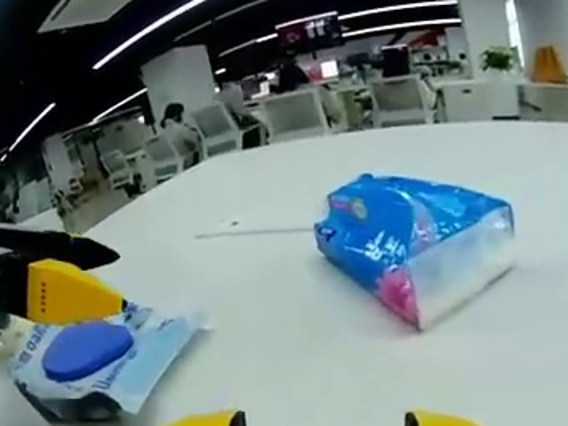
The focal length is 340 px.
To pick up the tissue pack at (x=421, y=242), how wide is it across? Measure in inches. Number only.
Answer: 3.6
